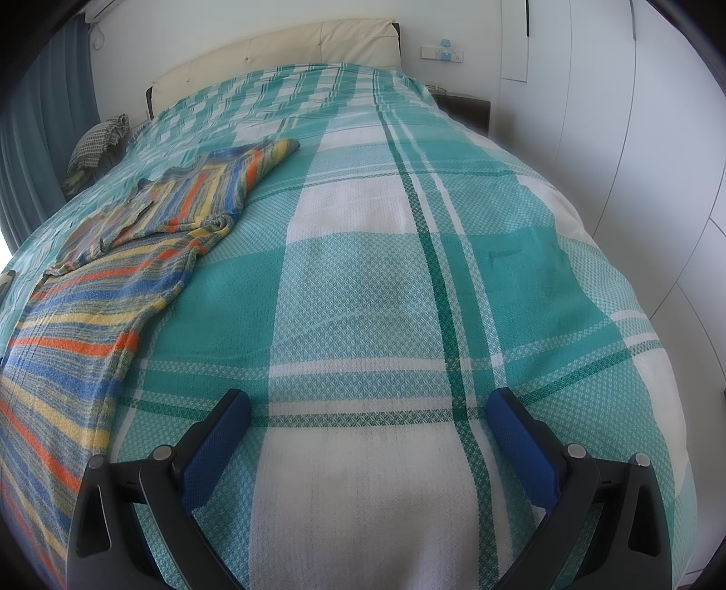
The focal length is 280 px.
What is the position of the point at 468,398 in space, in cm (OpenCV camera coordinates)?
(3.5, 2.9, 8.7)

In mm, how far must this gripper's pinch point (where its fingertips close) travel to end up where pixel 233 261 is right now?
104

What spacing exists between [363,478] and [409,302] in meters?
0.07

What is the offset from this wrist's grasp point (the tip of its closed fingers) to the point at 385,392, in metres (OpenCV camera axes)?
(0.005, -0.009, -0.039)

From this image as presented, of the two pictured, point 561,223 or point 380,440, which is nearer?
point 380,440

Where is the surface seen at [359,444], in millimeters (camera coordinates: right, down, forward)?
(-2, 41, 79)

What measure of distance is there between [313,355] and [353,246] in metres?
0.06

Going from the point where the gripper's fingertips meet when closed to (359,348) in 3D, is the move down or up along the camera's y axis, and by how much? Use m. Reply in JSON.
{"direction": "up", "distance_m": 0.023}

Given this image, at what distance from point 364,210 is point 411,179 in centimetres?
5.4

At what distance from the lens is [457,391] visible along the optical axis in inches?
3.50

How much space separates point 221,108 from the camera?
914 millimetres

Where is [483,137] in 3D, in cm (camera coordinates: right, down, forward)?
(15.2, -22.5, 28.8)

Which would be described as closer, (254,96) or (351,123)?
(351,123)

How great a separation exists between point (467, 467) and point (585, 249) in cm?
15.6

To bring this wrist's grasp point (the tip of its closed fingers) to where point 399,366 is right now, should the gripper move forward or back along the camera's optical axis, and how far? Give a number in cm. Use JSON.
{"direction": "back", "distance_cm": 3.3}

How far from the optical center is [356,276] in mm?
126

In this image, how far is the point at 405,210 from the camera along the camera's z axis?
0.16 metres

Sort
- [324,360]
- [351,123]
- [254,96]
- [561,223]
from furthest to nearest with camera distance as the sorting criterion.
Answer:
1. [254,96]
2. [351,123]
3. [561,223]
4. [324,360]

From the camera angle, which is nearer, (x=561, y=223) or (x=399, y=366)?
(x=399, y=366)

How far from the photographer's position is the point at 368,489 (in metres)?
0.07

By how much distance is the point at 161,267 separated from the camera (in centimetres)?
14.8

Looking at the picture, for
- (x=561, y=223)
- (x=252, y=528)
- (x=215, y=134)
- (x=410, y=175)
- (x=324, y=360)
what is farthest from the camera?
(x=215, y=134)

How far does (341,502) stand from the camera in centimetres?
6.8

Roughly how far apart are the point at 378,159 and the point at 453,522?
24.8 cm

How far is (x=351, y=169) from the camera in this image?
208 mm

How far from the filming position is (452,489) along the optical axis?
0.223ft

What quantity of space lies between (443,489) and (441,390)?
0.110 ft
